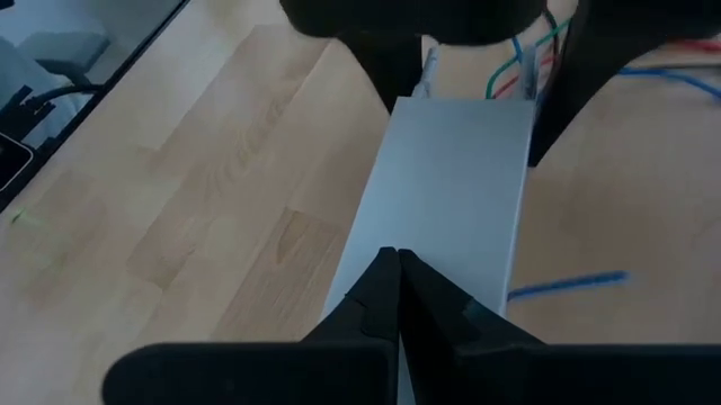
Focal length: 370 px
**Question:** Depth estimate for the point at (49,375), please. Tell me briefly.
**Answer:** Estimated at 20.3 cm.

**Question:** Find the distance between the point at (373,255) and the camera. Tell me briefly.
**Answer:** About 11.0 cm.

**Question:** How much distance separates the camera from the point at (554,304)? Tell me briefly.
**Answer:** Looks like 15.1 cm.

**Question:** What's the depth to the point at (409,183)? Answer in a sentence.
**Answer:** It's 11.8 cm away.

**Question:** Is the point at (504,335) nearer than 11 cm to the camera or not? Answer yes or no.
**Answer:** yes

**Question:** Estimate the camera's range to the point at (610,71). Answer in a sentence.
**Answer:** The depth is 11.1 cm.

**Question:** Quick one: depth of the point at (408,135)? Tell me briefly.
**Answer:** Close to 12.5 cm.

